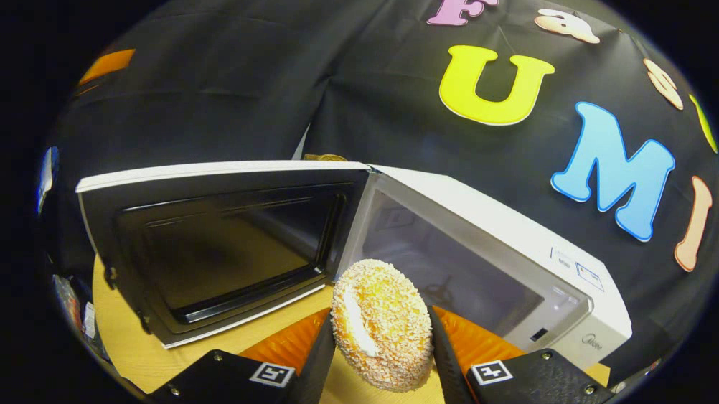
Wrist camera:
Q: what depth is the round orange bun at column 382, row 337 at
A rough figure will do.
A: Estimated at 10 centimeters.
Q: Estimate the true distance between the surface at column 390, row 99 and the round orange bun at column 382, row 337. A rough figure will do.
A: Roughly 82 centimeters.
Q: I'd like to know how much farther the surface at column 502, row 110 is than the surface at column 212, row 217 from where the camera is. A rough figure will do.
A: The gap is 32 centimeters.
